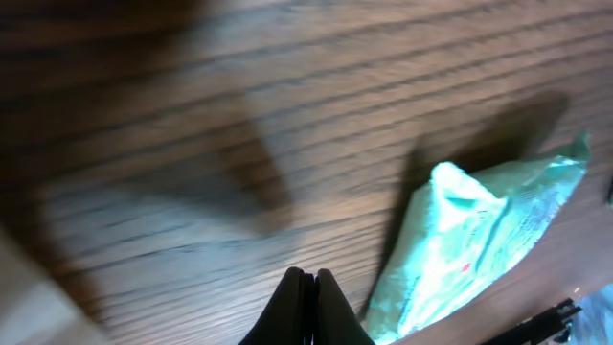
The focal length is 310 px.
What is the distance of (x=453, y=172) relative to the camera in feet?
0.314

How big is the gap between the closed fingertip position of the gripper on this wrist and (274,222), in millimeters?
21

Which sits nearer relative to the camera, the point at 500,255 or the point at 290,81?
the point at 290,81

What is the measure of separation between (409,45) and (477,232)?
7.1 cm

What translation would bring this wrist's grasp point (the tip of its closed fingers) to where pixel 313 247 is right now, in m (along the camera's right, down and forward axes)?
(0.003, -0.007, 0.019)

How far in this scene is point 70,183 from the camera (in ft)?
0.210

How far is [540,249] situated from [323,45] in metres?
0.264

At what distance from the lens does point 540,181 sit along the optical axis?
0.107m

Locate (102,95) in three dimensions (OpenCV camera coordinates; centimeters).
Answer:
(-3.8, -1.4, 5.6)

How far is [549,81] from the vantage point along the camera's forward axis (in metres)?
0.108

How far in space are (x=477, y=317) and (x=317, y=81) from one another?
329 mm

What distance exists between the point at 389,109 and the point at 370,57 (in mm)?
18

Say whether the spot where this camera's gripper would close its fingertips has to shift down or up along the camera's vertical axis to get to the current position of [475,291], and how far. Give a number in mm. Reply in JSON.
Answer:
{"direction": "down", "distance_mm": 19}

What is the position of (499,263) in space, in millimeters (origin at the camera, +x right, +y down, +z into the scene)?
(79, 37, 127)

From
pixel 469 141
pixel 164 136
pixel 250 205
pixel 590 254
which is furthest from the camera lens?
pixel 590 254

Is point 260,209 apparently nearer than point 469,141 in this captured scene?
Yes

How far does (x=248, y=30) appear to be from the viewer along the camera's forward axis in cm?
6.0

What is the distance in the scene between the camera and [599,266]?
0.391 metres

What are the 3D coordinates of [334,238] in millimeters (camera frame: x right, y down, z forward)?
(10, 24, 116)

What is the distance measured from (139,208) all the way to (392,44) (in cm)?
7.2

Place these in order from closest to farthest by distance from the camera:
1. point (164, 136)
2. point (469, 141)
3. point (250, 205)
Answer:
point (164, 136), point (250, 205), point (469, 141)

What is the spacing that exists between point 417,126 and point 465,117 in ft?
0.065

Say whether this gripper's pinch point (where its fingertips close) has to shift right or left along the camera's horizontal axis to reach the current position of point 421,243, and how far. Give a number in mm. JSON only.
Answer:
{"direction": "right", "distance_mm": 41}

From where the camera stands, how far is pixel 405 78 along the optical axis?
8.2cm

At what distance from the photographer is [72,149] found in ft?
0.197

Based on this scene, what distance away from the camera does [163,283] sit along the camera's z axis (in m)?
0.094

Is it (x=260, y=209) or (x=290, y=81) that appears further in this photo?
(x=260, y=209)
